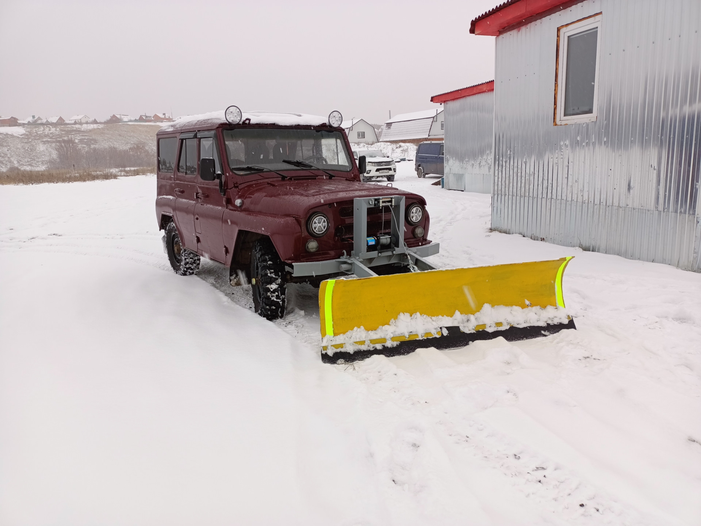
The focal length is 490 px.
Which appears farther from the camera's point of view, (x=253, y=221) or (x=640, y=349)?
(x=253, y=221)

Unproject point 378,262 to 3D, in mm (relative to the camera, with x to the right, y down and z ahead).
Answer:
(272, -2, 4727)

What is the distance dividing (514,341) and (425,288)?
2.95 feet

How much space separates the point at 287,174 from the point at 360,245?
4.64ft

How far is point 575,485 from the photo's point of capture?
93.8 inches

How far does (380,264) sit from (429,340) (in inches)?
41.7

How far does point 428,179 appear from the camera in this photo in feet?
79.9

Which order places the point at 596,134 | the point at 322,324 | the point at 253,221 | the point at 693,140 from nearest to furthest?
the point at 322,324, the point at 253,221, the point at 693,140, the point at 596,134

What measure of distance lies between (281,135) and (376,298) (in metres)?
2.56

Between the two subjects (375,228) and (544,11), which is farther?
(544,11)

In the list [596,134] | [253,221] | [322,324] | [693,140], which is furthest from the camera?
[596,134]

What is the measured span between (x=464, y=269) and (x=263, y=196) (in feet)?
6.80

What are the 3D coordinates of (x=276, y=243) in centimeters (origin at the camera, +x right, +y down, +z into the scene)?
(-67, -17, 444)

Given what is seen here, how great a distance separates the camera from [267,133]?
215 inches

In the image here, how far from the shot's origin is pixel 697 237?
19.1 ft

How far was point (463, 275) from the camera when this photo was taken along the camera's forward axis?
4.09 meters

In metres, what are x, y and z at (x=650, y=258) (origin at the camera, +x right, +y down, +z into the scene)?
(3.93, -0.06, 6.43)

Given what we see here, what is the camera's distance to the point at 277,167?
542cm

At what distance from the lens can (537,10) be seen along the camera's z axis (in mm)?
7895

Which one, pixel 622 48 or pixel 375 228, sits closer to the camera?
pixel 375 228

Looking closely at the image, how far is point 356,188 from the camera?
4.99 metres

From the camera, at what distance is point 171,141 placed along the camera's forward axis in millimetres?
6664

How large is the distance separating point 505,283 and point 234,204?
2.81m
